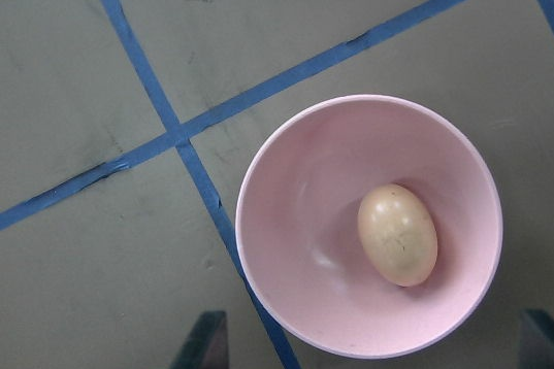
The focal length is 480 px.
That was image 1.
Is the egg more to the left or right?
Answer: right
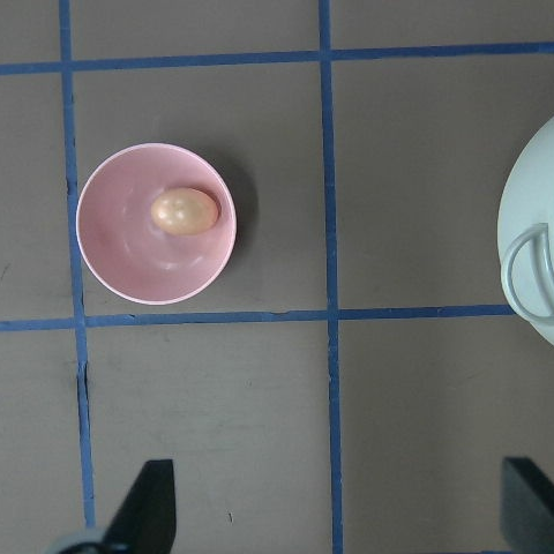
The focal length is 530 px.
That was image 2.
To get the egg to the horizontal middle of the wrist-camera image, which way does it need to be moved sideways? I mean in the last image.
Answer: right
